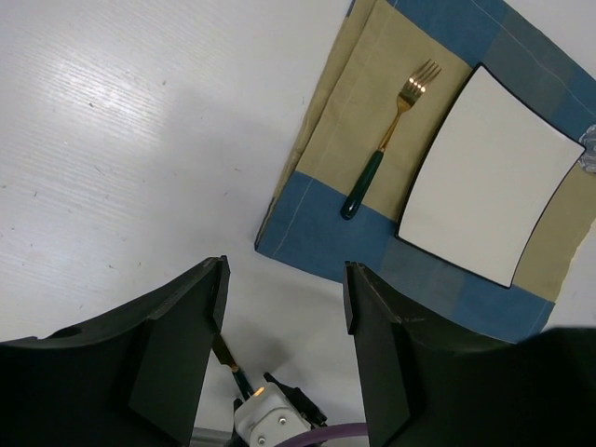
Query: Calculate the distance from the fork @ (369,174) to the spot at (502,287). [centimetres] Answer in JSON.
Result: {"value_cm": 26.5}
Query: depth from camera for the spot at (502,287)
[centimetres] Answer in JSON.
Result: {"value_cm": 49.9}
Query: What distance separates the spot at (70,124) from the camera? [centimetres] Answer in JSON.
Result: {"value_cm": 31.2}
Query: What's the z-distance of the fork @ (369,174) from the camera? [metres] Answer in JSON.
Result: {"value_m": 0.403}
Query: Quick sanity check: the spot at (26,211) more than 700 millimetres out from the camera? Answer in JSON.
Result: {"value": false}
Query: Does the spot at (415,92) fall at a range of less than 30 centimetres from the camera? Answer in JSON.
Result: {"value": false}
